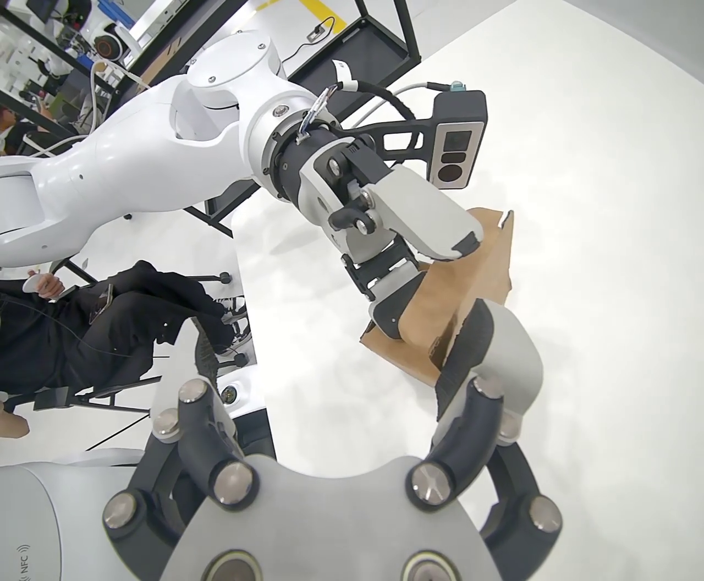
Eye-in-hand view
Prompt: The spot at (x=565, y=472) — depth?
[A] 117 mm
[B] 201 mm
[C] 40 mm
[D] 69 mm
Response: [B]

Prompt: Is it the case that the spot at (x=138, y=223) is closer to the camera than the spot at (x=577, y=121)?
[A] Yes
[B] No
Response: [B]

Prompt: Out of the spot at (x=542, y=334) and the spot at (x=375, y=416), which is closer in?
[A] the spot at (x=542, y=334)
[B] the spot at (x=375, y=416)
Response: [A]

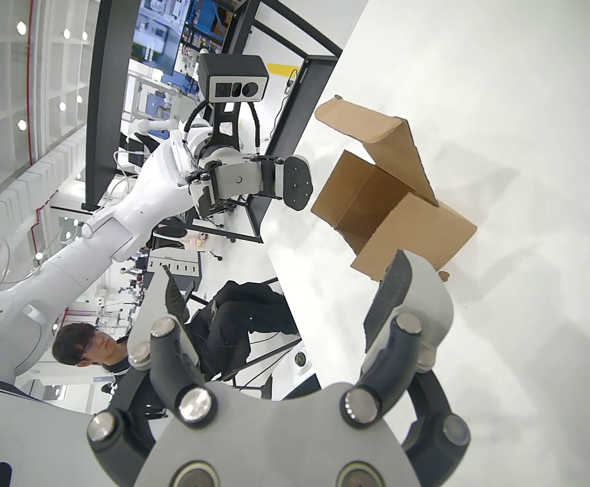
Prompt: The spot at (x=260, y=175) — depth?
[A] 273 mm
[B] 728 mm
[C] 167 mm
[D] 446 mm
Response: [A]

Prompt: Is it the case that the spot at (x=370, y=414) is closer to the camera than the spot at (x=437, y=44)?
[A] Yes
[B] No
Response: [A]

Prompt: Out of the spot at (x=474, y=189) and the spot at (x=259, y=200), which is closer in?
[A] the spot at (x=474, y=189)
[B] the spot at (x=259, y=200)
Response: [A]

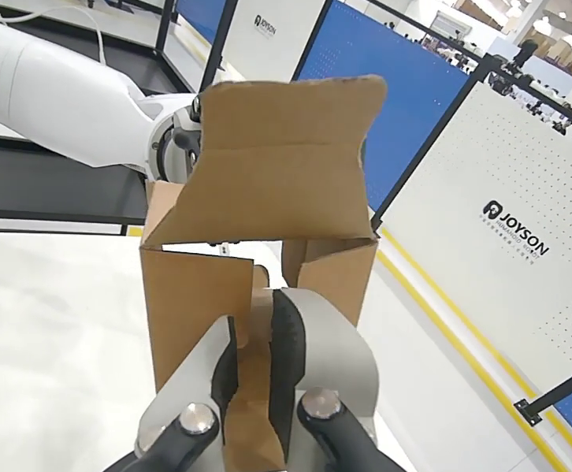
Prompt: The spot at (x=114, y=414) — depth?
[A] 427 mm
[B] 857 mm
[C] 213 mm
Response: [A]

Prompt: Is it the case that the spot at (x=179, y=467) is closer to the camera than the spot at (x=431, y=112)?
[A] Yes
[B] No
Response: [A]

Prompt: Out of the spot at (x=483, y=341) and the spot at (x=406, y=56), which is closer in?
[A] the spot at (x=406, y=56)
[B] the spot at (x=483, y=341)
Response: [B]

